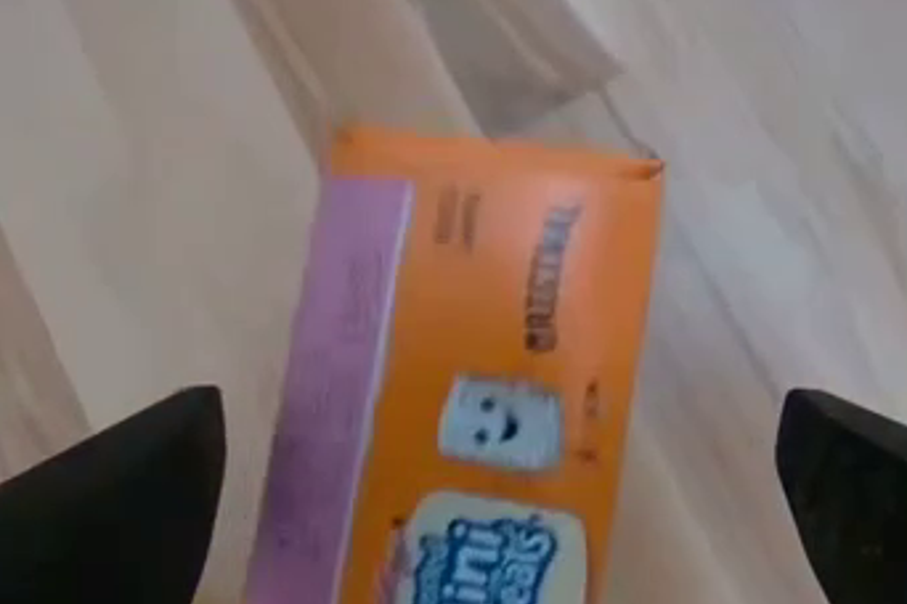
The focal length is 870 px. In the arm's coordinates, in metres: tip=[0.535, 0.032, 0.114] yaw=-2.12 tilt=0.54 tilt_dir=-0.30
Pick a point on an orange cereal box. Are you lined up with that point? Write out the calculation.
Orange cereal box: pixel (457, 422)
Spot straight below the gripper: (503, 427)
Offset right in the picture ≈ -0.004 m
Offset up in the picture ≈ 0.000 m
Picture right, in the arm's axes = (cos(yaw), sin(yaw)) = (cos(-2.12), sin(-2.12)) = (-0.522, -0.853)
Picture up, in the arm's axes = (-sin(yaw), cos(yaw)) = (0.853, -0.522)
Move = offset right * picture right + offset up * picture up = -0.004 * (-0.522, -0.853) + 0.000 * (0.853, -0.522) = (0.002, 0.003) m
Target = tip + move = (0.535, 0.032) + (0.002, 0.003) = (0.537, 0.035) m
Distance to move = sqrt(0.002^2 + 0.003^2) = 0.004 m
Lined up (within 0.02 m)? 0.004 < 0.02, so yes
